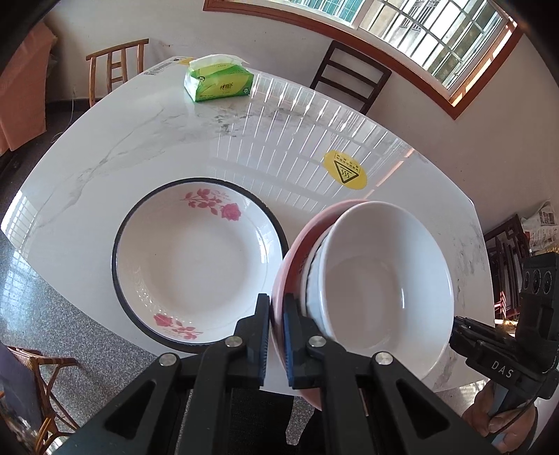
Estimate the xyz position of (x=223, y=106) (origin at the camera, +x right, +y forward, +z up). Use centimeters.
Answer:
(-10.8, 36.7, 27.8)

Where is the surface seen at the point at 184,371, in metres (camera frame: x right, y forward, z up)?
(-0.034, 0.064, -0.047)

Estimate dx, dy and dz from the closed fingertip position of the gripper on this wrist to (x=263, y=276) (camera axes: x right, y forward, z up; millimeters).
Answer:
(-13, 93, -1)

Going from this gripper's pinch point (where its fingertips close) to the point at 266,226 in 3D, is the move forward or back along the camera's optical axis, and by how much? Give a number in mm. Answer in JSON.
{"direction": "forward", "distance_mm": 104}

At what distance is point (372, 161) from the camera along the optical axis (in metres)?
0.428

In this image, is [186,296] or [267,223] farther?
[267,223]

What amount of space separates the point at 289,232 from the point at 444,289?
20.1cm

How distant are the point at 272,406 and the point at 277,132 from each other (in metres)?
0.505

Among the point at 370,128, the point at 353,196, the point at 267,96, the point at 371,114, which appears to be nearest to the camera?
the point at 353,196

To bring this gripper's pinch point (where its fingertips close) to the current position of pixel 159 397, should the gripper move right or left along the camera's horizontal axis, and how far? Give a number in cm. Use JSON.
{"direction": "left", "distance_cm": 3.5}

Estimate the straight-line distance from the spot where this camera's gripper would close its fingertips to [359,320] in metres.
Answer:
0.065

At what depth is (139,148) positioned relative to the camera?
273 millimetres

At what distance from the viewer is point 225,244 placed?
0.236 m

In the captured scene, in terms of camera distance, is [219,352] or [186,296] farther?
[186,296]

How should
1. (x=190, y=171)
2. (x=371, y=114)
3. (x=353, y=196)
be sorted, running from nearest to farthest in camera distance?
(x=190, y=171), (x=353, y=196), (x=371, y=114)

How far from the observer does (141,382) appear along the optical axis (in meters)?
0.051

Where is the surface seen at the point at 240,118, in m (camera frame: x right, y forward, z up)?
(-0.068, 0.362, 0.240)

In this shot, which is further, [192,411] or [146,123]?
[146,123]

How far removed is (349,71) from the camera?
2.558 feet

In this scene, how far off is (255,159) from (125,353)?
34.95 inches

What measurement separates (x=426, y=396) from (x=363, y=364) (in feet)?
0.095

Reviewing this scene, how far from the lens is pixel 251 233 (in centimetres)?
24.0

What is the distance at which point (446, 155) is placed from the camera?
101.9cm

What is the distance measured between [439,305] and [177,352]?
0.244m

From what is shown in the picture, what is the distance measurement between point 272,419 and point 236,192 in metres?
0.378

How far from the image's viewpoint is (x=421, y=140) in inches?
39.61

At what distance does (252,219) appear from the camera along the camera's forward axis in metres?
0.240
